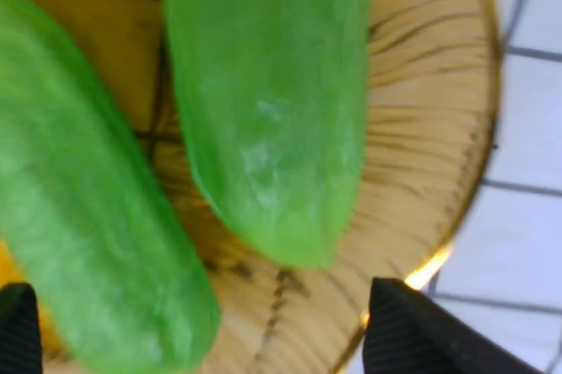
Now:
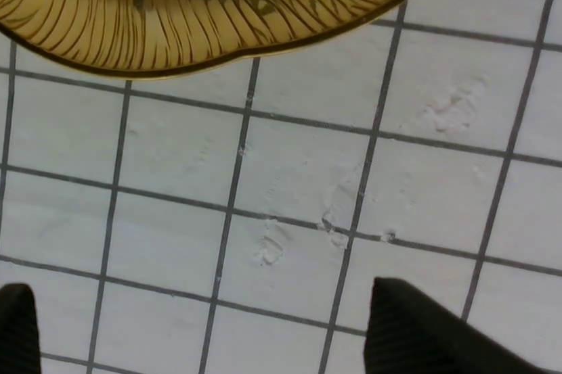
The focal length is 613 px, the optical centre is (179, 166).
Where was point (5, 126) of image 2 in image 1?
out of view
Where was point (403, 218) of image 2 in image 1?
out of view
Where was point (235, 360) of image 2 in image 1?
out of view
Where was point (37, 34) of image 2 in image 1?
out of view
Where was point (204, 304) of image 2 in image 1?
out of view
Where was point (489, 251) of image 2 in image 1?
out of view
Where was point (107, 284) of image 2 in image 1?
out of view
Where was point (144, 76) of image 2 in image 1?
out of view
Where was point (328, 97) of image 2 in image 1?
out of view
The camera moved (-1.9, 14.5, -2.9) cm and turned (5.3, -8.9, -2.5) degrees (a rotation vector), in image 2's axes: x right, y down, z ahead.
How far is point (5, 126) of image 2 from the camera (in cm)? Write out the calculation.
In image 1: out of view, so can't triangulate
Depth by eye ≈ 25.1 cm
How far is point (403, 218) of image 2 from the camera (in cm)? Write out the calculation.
In image 1: out of view, so can't triangulate
Depth by eye ≈ 23.5 cm
